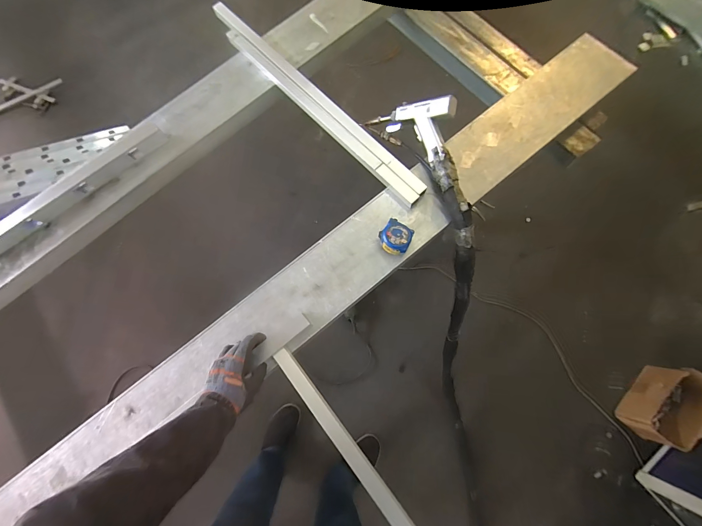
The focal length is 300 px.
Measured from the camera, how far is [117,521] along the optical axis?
0.294 metres

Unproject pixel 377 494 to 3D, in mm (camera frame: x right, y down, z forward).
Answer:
(43, 379, 490)

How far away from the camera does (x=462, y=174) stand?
66.2cm

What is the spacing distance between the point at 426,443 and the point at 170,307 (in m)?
1.212

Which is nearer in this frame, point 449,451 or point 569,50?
point 569,50

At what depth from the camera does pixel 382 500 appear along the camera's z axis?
0.488 meters

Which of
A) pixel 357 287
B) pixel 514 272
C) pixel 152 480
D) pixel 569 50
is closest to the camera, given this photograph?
pixel 152 480

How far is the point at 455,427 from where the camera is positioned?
3.498 ft

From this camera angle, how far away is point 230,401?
0.466 meters

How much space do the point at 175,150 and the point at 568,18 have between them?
201.9 cm

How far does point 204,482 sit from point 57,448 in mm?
891

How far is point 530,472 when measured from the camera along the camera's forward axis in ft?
3.859

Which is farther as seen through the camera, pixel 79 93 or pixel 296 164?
pixel 79 93

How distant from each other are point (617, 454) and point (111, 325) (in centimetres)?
202.7

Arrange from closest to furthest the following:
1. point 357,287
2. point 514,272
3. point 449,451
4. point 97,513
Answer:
point 97,513, point 357,287, point 449,451, point 514,272

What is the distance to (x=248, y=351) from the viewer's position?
51.2cm

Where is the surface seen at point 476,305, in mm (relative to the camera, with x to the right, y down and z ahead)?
(539, 185, 1283)

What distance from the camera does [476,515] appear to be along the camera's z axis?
1023mm

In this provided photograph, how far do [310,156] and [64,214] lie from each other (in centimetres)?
83.9

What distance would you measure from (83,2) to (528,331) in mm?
2644

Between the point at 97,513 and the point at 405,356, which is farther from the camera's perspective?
the point at 405,356

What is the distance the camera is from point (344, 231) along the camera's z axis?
2.104 ft

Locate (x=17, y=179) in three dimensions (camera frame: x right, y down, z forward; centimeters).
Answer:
(-134.6, -33.8, 120.5)
